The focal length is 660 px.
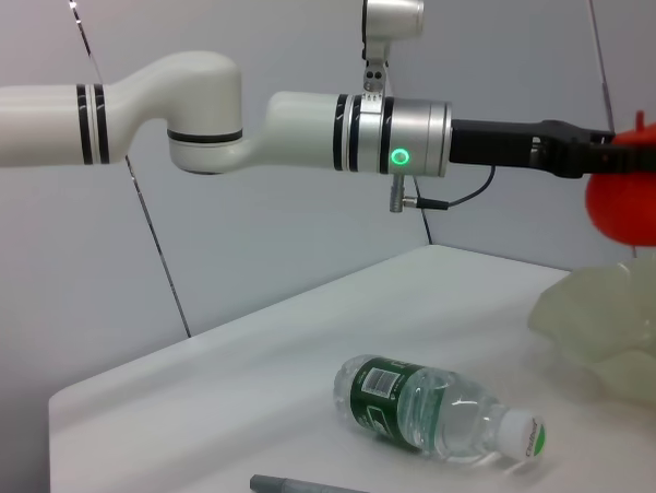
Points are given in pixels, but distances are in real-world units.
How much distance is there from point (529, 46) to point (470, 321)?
0.30 meters

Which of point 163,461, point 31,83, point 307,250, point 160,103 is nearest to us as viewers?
point 160,103

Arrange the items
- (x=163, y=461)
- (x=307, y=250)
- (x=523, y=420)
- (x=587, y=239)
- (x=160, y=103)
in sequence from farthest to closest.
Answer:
(x=307, y=250)
(x=587, y=239)
(x=163, y=461)
(x=160, y=103)
(x=523, y=420)

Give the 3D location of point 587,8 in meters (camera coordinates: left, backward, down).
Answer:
(-0.246, -0.631, -0.225)

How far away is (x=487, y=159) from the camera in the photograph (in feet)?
1.56

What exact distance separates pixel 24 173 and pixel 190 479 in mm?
480

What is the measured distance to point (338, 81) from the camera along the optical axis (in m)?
0.96

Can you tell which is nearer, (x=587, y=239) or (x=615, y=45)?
(x=615, y=45)

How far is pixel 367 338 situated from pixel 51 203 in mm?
442

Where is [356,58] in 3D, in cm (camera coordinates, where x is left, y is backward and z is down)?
(-4.2, -96.9, -27.5)

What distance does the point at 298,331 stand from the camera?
83.5 cm

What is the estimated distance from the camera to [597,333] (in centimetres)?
58.3

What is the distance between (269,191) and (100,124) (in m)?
0.48

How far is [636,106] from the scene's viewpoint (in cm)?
62.0

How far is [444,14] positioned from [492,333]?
0.41 m

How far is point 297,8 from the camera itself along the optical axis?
3.040ft

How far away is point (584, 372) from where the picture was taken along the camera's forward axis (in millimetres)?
557

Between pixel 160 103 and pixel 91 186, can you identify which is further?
pixel 91 186

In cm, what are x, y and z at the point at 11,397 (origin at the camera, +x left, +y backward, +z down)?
(40.9, -86.4, 19.5)

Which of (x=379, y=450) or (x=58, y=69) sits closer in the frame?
(x=379, y=450)

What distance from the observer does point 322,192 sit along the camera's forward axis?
0.98 meters

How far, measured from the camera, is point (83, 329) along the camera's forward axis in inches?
35.04

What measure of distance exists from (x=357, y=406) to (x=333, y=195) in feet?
1.67
